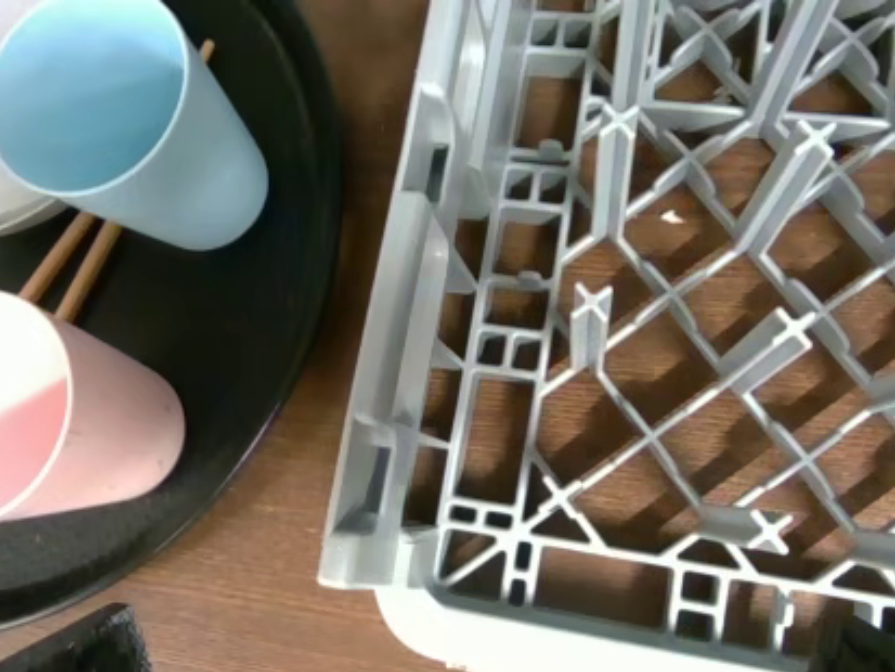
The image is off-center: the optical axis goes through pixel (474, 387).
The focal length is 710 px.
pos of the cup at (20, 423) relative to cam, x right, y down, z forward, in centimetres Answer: (-18.3, 1.4, 28.1)
